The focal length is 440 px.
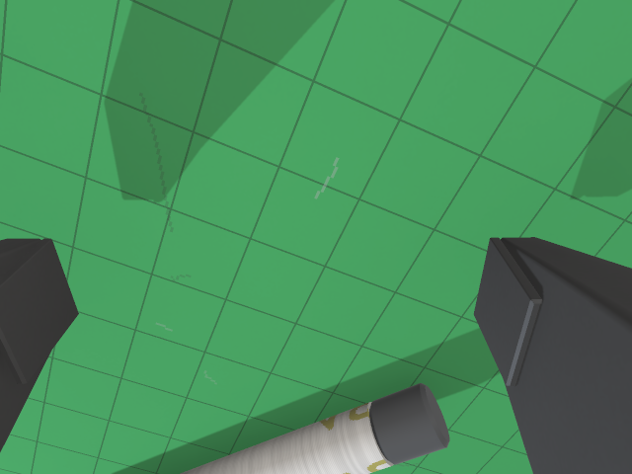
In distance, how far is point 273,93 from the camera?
78mm

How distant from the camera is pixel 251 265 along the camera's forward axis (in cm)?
9.5

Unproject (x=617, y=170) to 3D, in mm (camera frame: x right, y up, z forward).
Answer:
(58, 13, 84)

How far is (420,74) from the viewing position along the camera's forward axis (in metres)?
0.076

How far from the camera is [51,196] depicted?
0.088 metres

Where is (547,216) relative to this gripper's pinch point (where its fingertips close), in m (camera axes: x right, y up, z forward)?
(0.055, 0.012, 0.006)

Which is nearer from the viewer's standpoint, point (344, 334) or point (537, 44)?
point (537, 44)

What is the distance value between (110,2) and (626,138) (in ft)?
0.308

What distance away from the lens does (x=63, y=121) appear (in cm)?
8.1

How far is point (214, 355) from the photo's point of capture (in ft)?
0.351

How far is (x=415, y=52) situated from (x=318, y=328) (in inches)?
2.44

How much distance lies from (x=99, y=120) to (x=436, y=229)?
0.225 feet

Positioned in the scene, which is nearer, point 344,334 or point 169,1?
point 169,1

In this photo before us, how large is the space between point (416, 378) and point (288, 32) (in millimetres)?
84

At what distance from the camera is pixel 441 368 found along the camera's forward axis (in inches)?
4.25

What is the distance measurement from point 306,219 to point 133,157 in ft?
0.116

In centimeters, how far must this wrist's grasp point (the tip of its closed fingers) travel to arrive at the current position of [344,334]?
3.0

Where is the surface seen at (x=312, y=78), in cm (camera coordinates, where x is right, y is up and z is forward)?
(-0.1, 2.8, 7.7)

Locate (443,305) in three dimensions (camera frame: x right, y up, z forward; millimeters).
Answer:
(29, -16, 99)

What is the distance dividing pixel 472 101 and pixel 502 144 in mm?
10

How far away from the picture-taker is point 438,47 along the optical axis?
7.4 cm

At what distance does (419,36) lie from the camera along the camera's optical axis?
0.073 m
